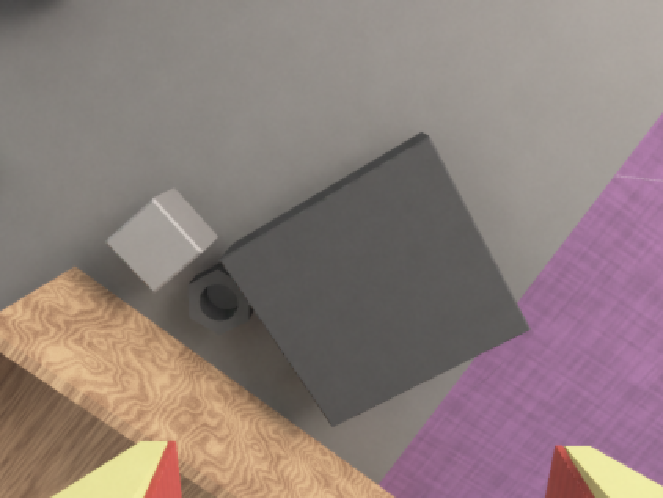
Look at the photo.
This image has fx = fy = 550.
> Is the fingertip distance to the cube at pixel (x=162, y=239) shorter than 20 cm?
yes
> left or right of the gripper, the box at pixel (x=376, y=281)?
I'd say right.
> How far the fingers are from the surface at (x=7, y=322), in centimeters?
About 13.9 cm.
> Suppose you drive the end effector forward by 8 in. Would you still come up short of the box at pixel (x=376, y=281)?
no
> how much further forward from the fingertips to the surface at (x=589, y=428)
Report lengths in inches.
About 4.7 in, forward only.
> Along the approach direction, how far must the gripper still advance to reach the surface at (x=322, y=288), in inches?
Roughly 3.9 in.
